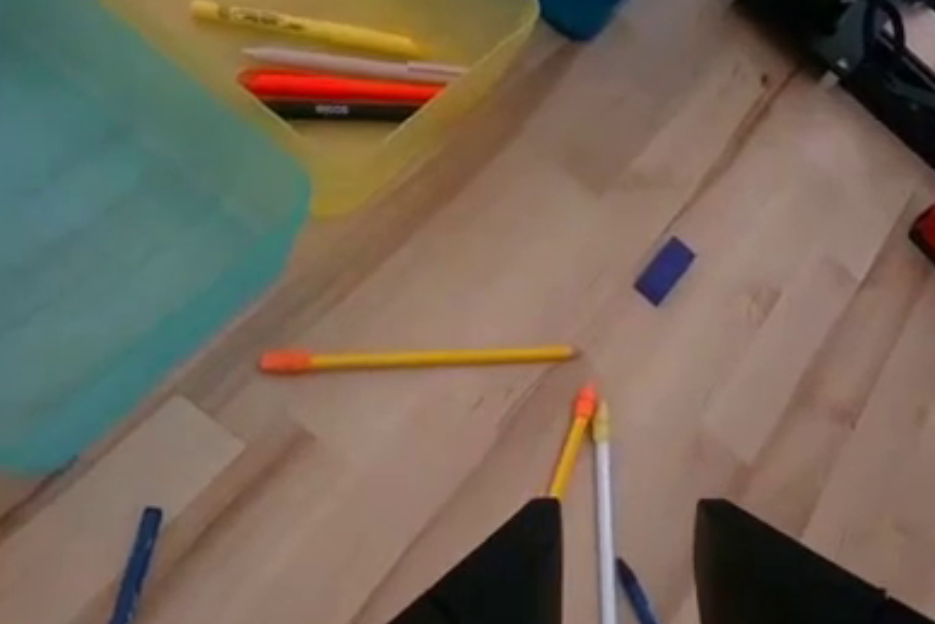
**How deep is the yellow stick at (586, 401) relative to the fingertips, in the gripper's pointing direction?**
13.0 in

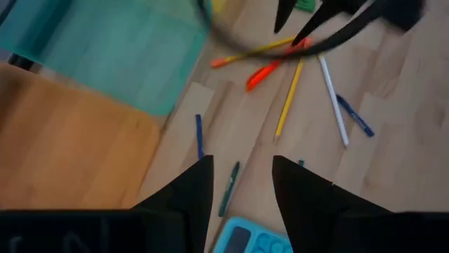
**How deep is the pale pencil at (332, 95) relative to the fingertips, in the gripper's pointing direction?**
10.9 in

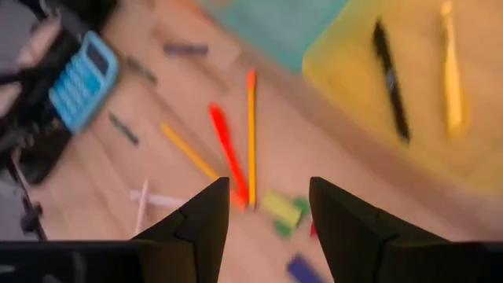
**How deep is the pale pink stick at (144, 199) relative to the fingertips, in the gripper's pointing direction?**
8.9 in

